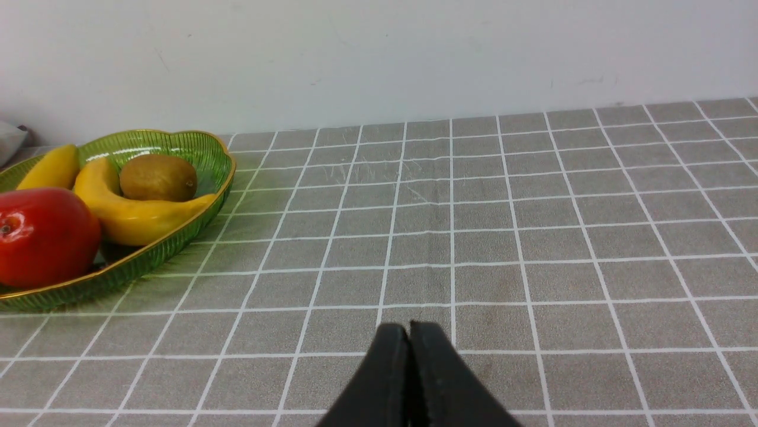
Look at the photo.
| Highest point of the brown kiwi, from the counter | 4.6 cm |
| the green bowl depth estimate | 50.9 cm |
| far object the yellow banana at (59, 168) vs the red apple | the yellow banana |
